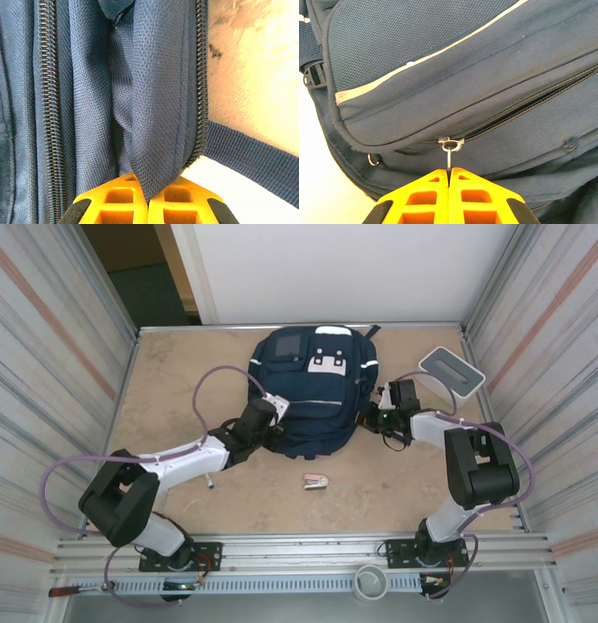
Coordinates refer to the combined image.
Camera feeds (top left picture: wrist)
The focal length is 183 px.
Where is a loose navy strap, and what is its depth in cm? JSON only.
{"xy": [254, 161], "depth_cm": 9.4}
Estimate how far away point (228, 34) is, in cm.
9.7
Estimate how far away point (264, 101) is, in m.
0.089
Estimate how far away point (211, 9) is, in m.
0.100
